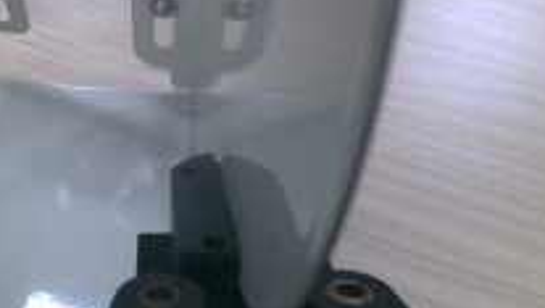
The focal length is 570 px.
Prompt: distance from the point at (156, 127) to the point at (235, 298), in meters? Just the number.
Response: 0.134

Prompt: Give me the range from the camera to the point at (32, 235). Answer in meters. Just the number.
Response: 0.176

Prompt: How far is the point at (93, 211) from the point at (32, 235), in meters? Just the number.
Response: 0.021

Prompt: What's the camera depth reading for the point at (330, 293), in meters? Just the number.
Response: 0.076

